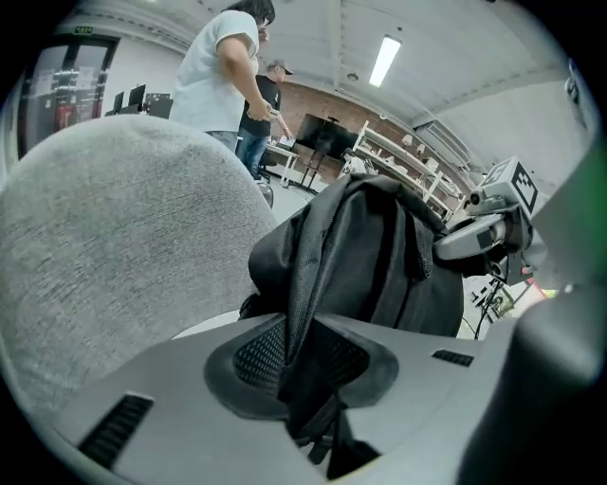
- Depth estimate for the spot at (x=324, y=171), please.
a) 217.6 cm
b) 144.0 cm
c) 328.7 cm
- c
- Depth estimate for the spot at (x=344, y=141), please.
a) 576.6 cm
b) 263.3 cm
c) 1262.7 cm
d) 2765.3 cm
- b
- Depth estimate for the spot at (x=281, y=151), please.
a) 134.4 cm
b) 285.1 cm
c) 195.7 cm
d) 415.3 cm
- b
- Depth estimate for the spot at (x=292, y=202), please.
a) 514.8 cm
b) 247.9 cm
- b
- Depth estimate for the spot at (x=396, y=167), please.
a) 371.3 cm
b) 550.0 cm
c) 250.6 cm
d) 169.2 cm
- c
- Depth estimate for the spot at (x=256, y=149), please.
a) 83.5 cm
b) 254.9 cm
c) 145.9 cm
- c
